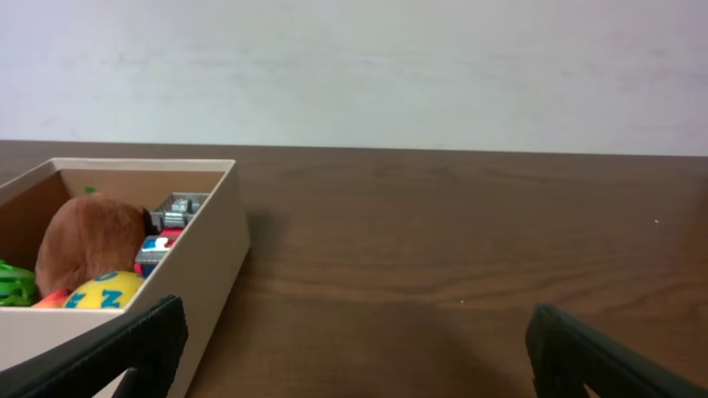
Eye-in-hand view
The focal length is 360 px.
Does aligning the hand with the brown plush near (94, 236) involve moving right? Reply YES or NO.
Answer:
NO
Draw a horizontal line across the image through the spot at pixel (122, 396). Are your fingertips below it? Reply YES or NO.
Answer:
NO.
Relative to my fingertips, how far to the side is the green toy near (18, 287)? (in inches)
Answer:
From here, 9.4 inches left.
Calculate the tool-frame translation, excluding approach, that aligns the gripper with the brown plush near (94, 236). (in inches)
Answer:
The gripper should go 7.8 inches left and 2.7 inches down.
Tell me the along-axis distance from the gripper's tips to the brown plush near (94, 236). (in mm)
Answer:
Estimated 164 millimeters.
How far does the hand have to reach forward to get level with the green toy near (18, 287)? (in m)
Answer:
0.131 meters forward.
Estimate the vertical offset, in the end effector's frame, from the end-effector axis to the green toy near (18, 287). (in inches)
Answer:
The TCP, moving up or down in the gripper frame to center on the green toy near (18, 287), needs to go 3.7 inches down.
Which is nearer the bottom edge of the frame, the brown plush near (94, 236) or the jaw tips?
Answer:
The jaw tips are nearer the bottom of the frame than the brown plush near (94, 236).
